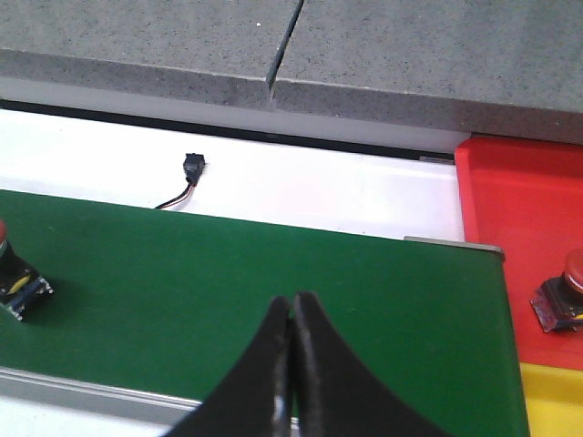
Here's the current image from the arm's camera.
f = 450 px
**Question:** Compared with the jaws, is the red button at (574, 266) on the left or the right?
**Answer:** Right.

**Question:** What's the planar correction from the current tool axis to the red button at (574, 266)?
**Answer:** Right: 0.210 metres, then down: 0.089 metres.

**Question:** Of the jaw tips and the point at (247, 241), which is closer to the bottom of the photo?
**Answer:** The jaw tips.

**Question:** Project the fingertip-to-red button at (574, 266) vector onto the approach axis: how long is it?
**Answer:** About 0.207 metres.

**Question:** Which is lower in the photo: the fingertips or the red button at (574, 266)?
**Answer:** The fingertips.

